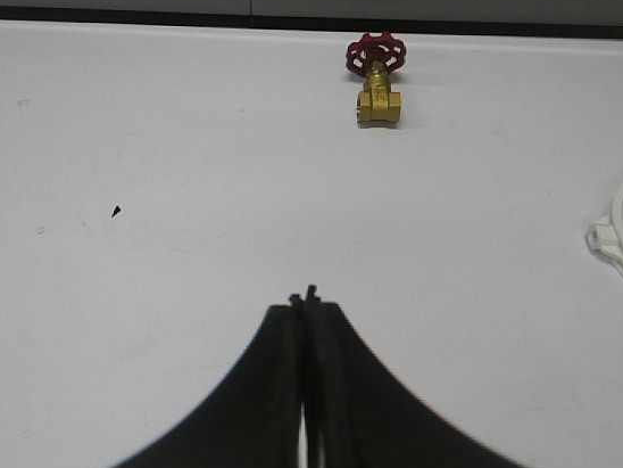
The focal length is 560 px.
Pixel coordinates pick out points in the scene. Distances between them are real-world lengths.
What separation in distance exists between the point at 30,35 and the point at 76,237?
0.256 m

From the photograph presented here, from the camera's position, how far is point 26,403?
12.72 inches

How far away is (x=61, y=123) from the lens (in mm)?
459

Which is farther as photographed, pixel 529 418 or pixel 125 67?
pixel 125 67

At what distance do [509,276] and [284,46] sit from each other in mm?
301

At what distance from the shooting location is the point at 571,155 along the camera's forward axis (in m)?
0.459

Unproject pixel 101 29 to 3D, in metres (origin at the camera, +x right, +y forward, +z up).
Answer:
(-0.205, 0.537, 0.200)

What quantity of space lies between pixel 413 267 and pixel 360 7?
0.289m

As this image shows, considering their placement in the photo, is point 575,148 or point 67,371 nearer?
point 67,371

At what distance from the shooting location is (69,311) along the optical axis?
0.359 m

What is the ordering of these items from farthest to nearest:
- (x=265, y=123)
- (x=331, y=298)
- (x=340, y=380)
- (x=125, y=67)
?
1. (x=125, y=67)
2. (x=265, y=123)
3. (x=331, y=298)
4. (x=340, y=380)

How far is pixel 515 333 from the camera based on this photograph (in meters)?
0.363

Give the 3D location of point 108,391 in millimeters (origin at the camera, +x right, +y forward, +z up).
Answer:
(-119, 330, -92)

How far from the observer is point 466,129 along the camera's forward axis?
47.3 centimetres

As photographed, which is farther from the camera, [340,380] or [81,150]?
[81,150]

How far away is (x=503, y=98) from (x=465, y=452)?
477mm

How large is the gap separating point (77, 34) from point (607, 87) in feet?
1.634

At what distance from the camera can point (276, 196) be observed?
1.387ft

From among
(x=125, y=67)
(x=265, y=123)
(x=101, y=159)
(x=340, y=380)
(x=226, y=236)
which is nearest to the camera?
(x=340, y=380)

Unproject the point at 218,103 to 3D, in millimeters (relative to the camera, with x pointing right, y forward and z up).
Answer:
(-81, 482, 114)

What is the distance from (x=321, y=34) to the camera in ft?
1.787

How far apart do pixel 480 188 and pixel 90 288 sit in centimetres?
29.3

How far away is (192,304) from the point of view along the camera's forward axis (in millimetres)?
365
